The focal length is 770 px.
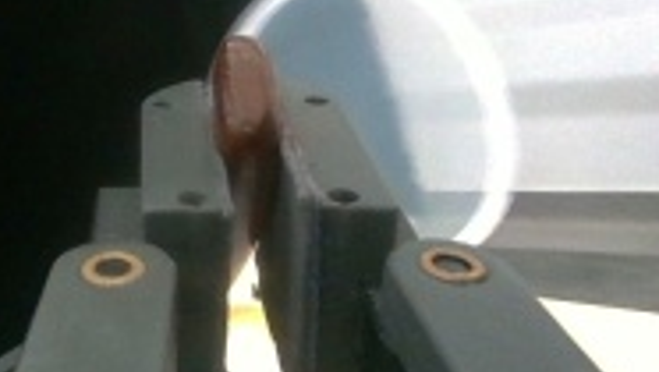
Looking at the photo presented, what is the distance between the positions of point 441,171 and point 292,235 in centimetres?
23.8

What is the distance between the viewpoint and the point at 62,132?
1412mm

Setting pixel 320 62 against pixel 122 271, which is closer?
pixel 122 271

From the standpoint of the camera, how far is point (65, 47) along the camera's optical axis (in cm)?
141.1

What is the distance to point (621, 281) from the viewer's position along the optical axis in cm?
181.2

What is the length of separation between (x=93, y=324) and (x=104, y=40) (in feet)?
4.960

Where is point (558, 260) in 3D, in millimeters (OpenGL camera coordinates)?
(506, -163, -1944)

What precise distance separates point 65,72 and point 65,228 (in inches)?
11.91

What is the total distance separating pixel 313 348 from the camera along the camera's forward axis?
0.274ft

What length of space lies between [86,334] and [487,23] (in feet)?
6.287

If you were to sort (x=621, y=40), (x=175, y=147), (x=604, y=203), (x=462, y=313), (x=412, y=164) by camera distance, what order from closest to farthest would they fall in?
(x=462, y=313), (x=175, y=147), (x=412, y=164), (x=621, y=40), (x=604, y=203)

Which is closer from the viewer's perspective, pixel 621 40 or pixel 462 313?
pixel 462 313

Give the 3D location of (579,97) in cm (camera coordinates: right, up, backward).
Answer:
(54.9, 20.7, -188.4)

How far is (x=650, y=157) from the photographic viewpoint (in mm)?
1883

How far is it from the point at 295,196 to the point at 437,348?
2.4cm

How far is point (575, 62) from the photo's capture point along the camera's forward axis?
6.042 ft

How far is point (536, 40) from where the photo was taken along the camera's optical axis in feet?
6.093

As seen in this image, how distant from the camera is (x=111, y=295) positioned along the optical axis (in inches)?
2.63

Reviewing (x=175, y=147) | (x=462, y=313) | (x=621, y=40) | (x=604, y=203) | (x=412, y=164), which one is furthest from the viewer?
(x=604, y=203)

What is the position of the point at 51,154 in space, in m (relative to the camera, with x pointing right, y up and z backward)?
(-0.525, 0.057, -1.397)

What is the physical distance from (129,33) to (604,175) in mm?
1156

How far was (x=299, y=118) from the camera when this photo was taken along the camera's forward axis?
0.099m
